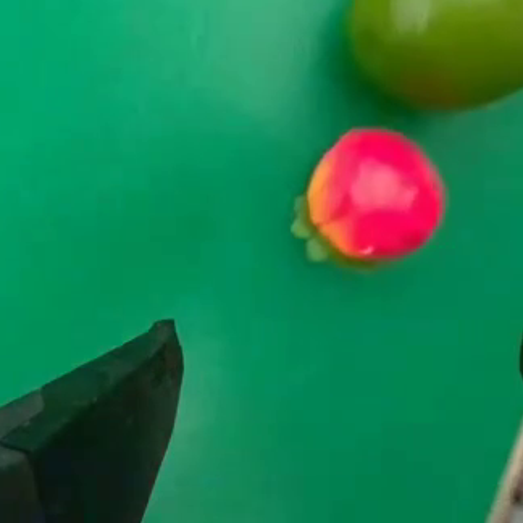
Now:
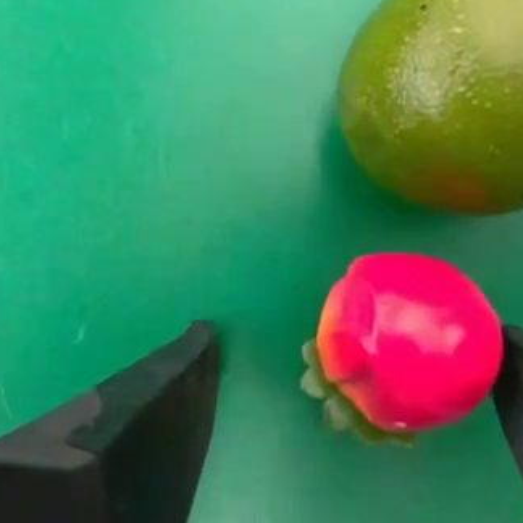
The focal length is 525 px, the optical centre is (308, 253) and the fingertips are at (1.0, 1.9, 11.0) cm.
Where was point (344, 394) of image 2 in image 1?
[324, 233]
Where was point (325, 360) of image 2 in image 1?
[312, 207]
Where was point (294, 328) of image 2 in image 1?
[290, 191]
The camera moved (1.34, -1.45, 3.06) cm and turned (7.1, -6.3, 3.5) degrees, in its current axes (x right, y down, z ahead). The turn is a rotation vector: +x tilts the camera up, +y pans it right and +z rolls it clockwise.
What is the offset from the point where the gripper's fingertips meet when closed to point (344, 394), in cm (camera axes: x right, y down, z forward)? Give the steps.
Same point in image 1: (324, 233)
Lens distortion: small
With the camera's turn undone = (324, 233) rotated by (-7.1, 6.3, -3.5) degrees = (383, 296)
Shift in y = 296 - 394 = -98 px
Pixels from centre = 296 - 253 = 43 px
Depth = (focal length * move down - pixels from centre * move ahead) / shift = (525 * (-1.45) - 43 * 3.06) / (-98) = (-761.25 - 131.58) / (-98) = -892.83 / (-98) = 9.1 cm
Right of the camera = (x - centre x) * depth / focal length = (344 - 308) * 9.1 / 525 = 0.6 cm
Down from the camera = (y - centre y) * depth / focal length = (394 - 253) * 9.1 / 525 = 2.4 cm
Offset = (right, down, depth) - fingertips = (0.6, 2.4, 9.1) - (1.0, 1.9, 11.0) = (-0.4, 0.5, -1.9) cm
Between the fingers? yes
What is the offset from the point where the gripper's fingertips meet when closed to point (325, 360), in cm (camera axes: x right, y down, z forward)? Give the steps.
Same point in image 1: (312, 207)
Lens distortion: small
With the camera's turn undone = (312, 207) rotated by (-7.1, 6.3, -3.5) degrees = (369, 270)
Shift in y = 270 - 360 = -90 px
Pixels from centre = 270 - 253 = 17 px
Depth = (focal length * move down - pixels from centre * move ahead) / shift = (525 * (-1.45) - 17 * 3.06) / (-90) = (-761.25 - 52.02) / (-90) = -813.27 / (-90) = 9.0 cm
Right of the camera = (x - centre x) * depth / focal length = (325 - 308) * 9.0 / 525 = 0.3 cm
Down from the camera = (y - centre y) * depth / focal length = (360 - 253) * 9.0 / 525 = 1.8 cm
Offset = (right, down, depth) - fingertips = (0.3, 1.8, 9.0) - (1.0, 1.9, 11.0) = (-0.7, -0.1, -2.0) cm
Between the fingers? yes
